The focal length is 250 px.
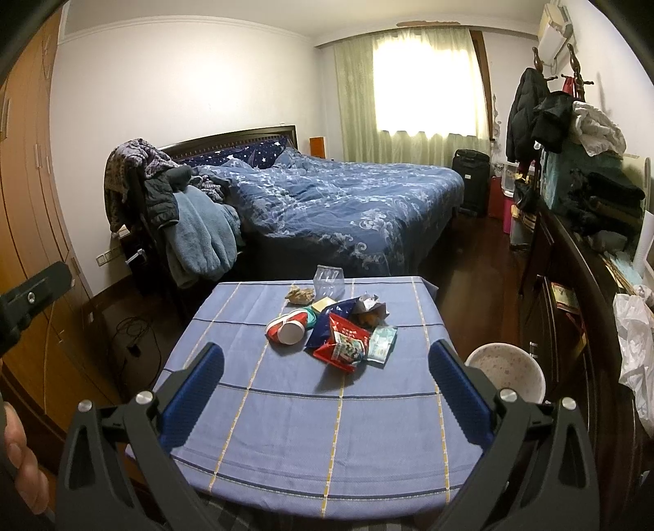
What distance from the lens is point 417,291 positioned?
0.590 meters

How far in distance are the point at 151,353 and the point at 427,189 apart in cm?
170.8

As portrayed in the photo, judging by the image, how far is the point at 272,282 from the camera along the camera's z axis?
67.7 cm

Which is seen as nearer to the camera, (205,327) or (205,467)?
(205,467)

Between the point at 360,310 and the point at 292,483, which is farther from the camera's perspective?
the point at 360,310

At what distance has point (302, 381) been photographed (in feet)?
1.286

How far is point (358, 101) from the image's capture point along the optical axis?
2910 millimetres

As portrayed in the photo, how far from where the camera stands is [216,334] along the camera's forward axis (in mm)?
502

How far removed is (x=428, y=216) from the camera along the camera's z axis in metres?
1.056

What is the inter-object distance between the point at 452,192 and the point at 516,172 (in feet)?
3.433

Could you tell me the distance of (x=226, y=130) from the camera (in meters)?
2.226

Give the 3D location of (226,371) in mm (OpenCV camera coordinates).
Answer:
(-189, 185, 412)

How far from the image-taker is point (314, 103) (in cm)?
309.7

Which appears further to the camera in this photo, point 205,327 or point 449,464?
point 205,327

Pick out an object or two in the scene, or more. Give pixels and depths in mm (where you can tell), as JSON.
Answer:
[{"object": "green packet", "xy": [382, 342], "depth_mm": 438}, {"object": "clear plastic cup", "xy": [328, 282]}, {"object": "white speckled bin", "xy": [507, 369], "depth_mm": 492}, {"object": "red snack bag", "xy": [341, 345], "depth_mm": 388}, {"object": "dark blue wrapper", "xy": [320, 332], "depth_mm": 452}, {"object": "blue checked cloth", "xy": [285, 428], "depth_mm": 314}]

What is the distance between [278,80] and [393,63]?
152.5 cm

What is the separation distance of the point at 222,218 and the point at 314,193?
0.456m

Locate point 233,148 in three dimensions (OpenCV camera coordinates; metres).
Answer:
(-0.939, -1.220, 2.137)
